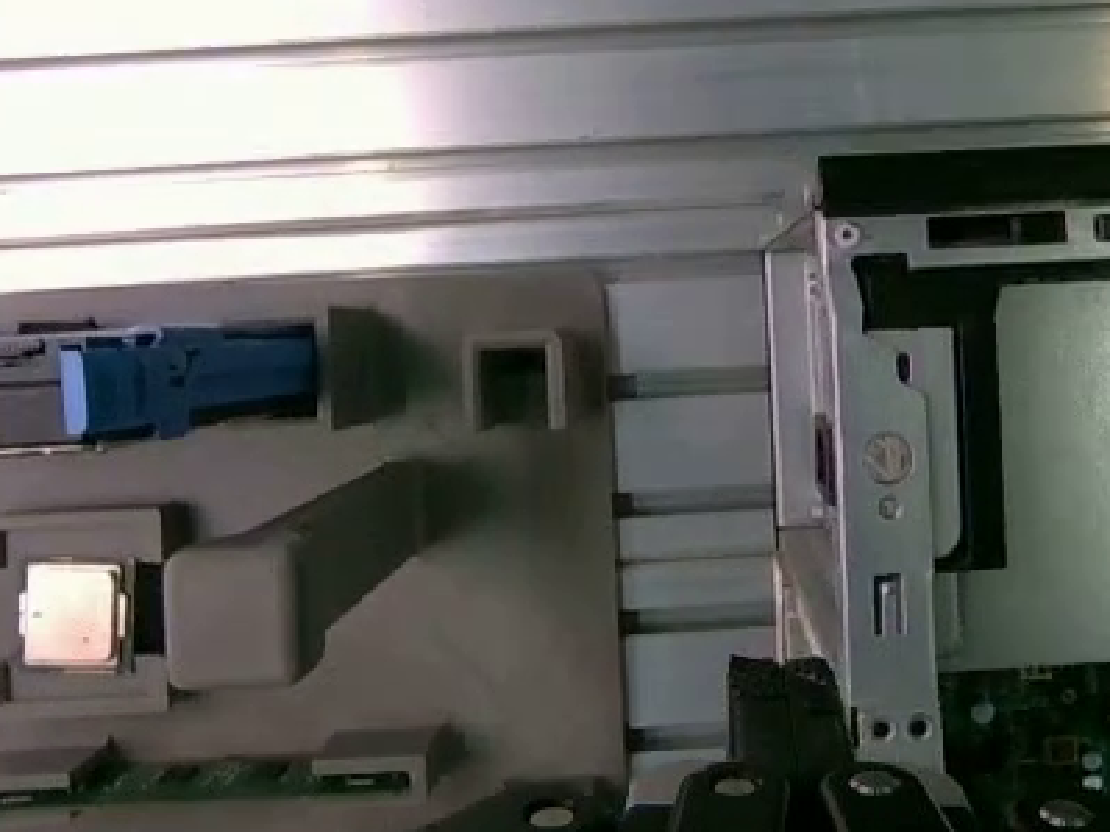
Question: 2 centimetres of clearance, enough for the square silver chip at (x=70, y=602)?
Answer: Nope

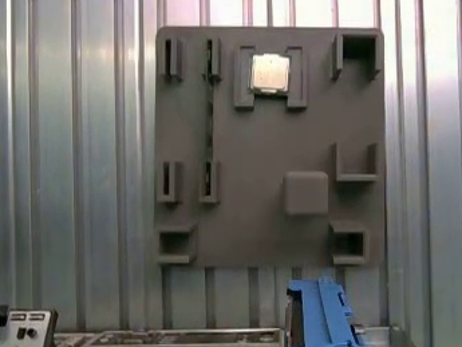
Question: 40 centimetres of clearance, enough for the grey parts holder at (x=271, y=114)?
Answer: Yep

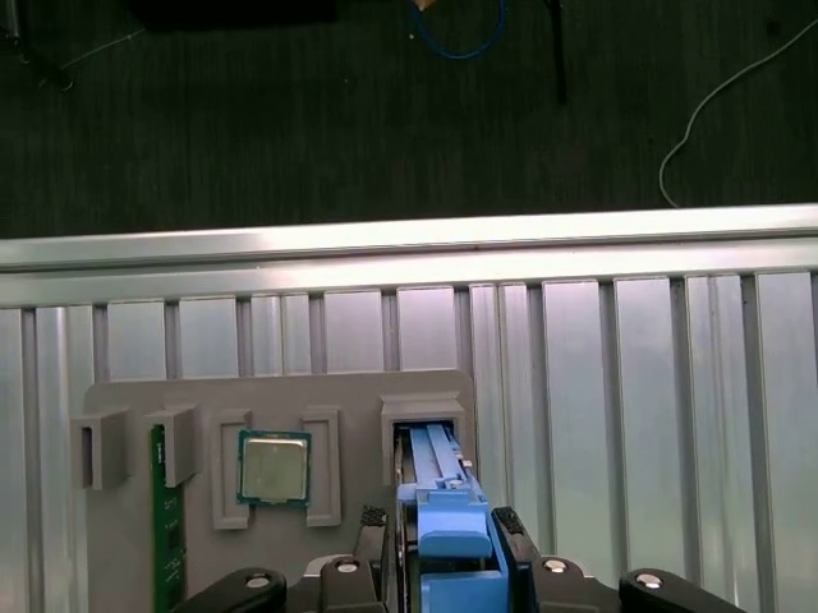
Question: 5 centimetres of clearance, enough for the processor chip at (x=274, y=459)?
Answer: Yep

